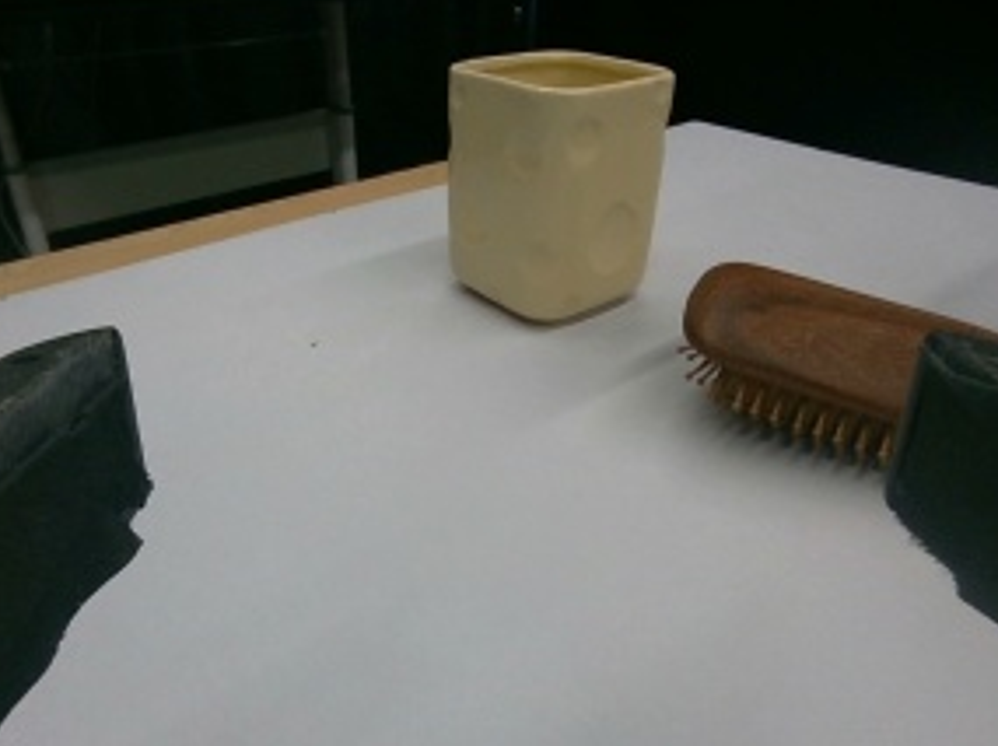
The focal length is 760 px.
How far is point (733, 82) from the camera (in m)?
1.189
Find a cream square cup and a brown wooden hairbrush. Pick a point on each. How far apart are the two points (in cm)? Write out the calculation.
Cream square cup: at (558, 113), depth ≈ 30.8 cm
Brown wooden hairbrush: at (803, 348), depth ≈ 26.2 cm
Difference in the image plane ≈ 12.5 cm
Depth difference = 30.8 - 26.2 = 4.6 cm
Distance = √(difference in the image plane² + depth difference²) = √(12.5² + 4.6²) = 13.3 cm
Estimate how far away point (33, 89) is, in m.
1.566
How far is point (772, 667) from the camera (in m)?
0.205
